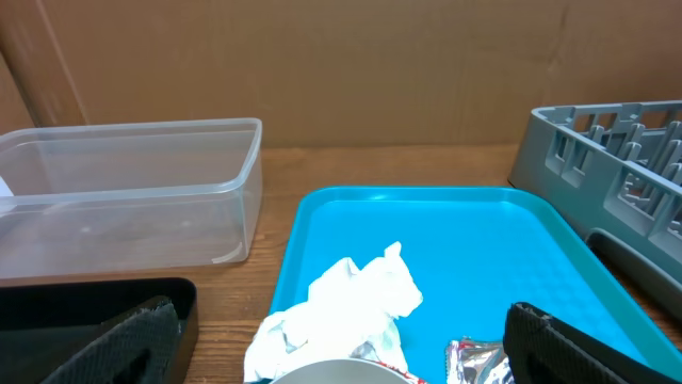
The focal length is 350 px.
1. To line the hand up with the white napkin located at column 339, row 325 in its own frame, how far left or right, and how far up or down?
Left 0.002 m, down 0.115 m.
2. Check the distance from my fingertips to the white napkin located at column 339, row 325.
0.155 m.
